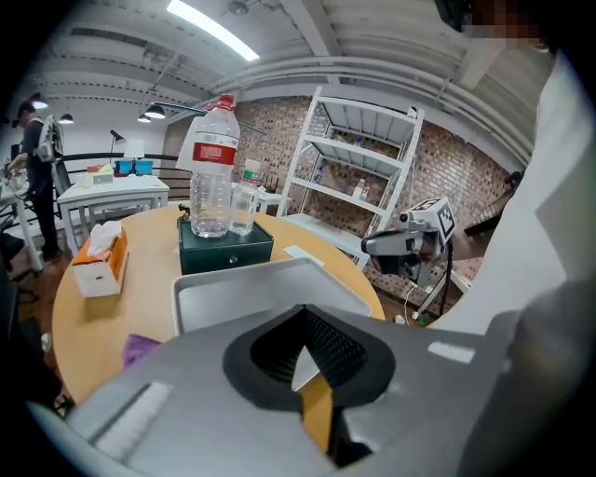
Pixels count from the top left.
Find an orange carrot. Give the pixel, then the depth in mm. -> Not in view
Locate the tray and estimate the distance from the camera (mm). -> (252, 290), 289 millimetres
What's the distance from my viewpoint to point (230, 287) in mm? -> Roughly 273 millimetres
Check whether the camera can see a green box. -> Yes
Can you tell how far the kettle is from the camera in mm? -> Not in the image
